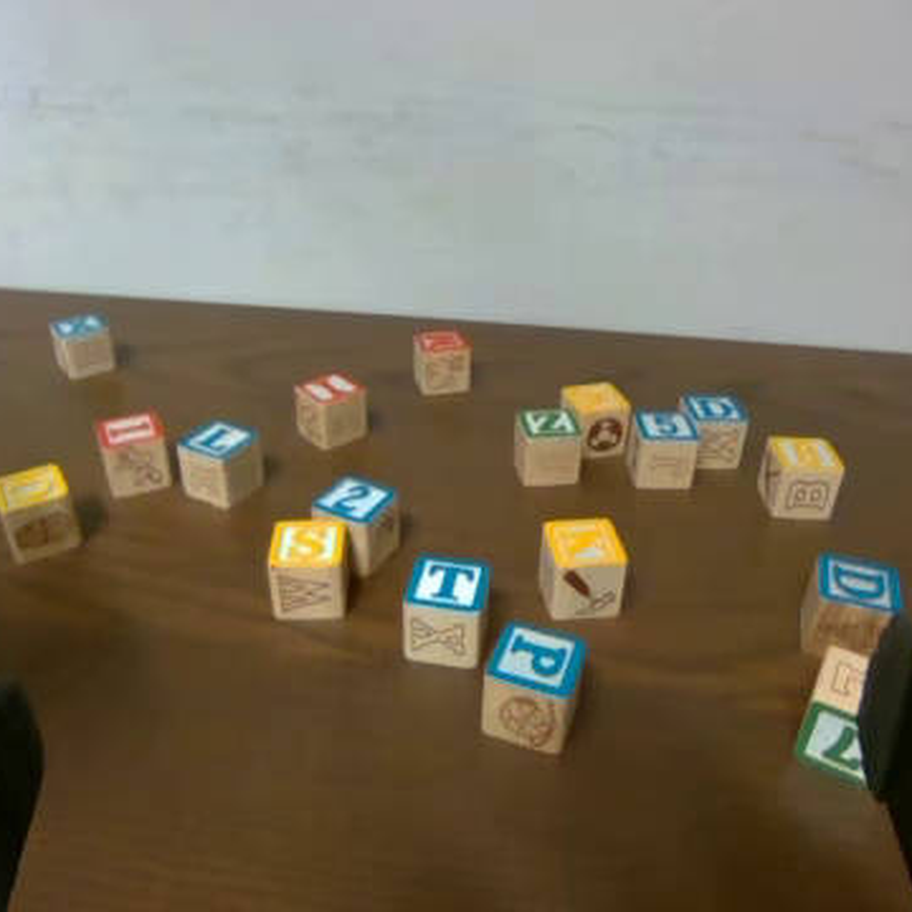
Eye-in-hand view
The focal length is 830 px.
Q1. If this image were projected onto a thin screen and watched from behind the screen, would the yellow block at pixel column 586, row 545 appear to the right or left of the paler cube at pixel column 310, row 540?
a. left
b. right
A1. a

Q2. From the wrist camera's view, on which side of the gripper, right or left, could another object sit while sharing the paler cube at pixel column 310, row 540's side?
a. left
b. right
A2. a

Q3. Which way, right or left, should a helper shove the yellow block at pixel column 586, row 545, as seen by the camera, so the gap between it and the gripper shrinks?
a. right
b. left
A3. b

